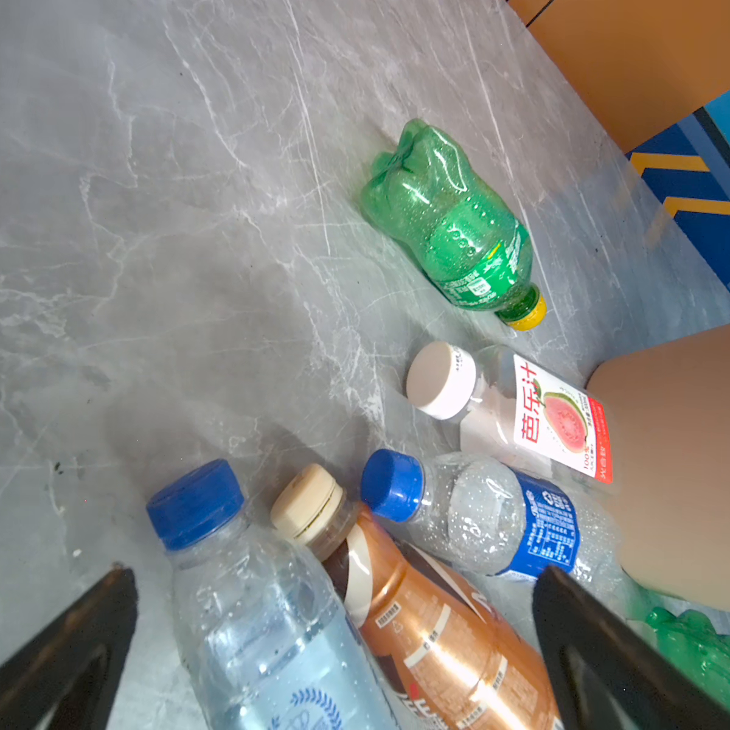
Answer right or left: where is the blue label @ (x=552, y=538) relative to the crushed green bottle @ (x=426, y=199) in the photo? Answer in JSON.
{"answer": "right"}
Gripper should close in on the crushed green bottle @ (x=426, y=199). Down or up in the image? Answer in JSON.
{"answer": "up"}
Is the white-capped guava juice bottle @ (x=531, y=421) located left of the jaws in this frame? Answer in JSON.
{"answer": false}
